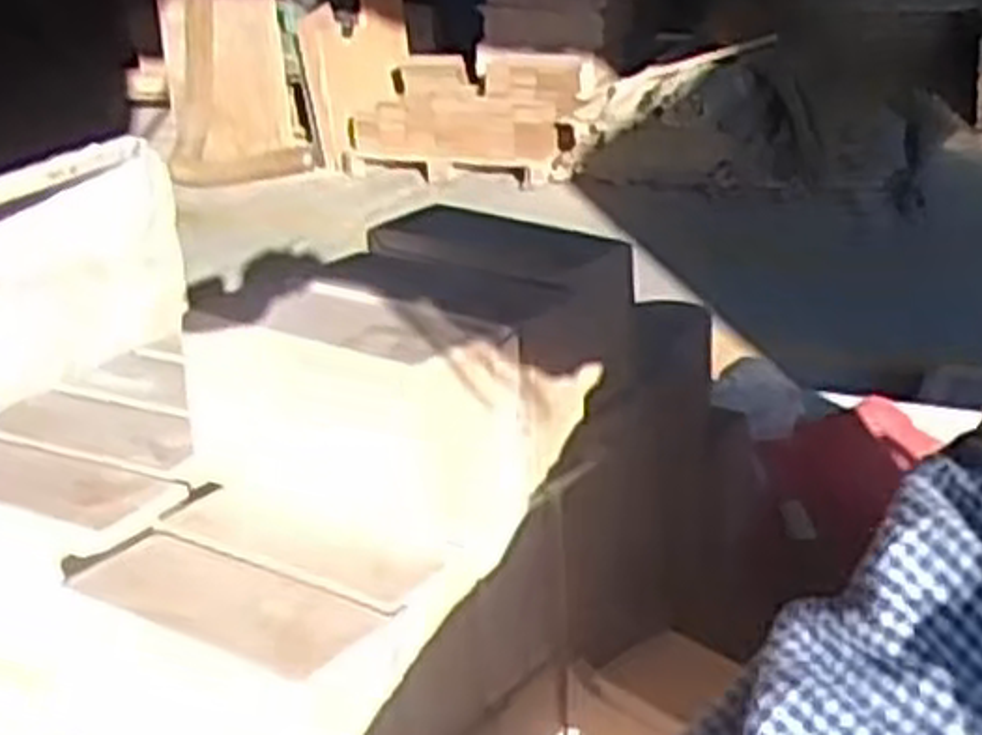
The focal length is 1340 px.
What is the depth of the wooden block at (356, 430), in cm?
53.4
